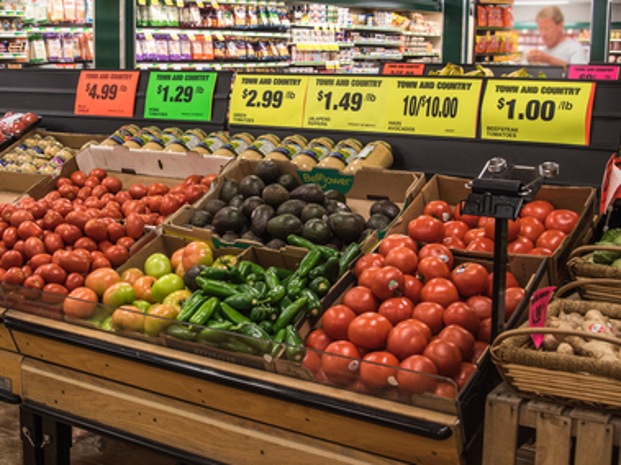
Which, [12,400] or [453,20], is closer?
[12,400]

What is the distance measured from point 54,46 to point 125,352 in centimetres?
672

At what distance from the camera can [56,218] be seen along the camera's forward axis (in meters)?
3.07

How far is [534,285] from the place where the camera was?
7.71ft

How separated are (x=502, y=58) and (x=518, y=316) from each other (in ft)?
44.6

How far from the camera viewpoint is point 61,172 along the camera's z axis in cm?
372

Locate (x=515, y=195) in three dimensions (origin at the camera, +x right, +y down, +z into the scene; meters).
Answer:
(0.45, -0.09, 1.91)

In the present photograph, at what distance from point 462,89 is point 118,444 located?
6.76ft

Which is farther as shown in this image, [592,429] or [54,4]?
[54,4]

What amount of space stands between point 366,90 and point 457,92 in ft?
1.35

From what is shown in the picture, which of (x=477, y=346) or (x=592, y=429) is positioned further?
(x=477, y=346)

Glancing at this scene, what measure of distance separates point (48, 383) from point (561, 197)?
1.81 metres

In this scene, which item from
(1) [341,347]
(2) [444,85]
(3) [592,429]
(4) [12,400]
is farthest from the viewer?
(2) [444,85]

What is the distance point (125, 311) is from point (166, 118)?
1.80 metres

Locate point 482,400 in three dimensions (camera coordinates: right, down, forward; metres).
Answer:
(0.41, 0.41, 2.11)

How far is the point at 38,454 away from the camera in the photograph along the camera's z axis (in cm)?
270

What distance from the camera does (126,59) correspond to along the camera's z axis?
7862 mm

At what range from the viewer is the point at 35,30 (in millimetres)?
8205

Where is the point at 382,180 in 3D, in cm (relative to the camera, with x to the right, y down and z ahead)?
(26, -19, 309)

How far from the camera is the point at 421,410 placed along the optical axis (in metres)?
1.95

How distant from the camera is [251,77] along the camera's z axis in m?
3.80

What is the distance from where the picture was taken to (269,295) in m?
2.45

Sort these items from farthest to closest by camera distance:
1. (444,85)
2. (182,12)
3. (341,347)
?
1. (182,12)
2. (444,85)
3. (341,347)
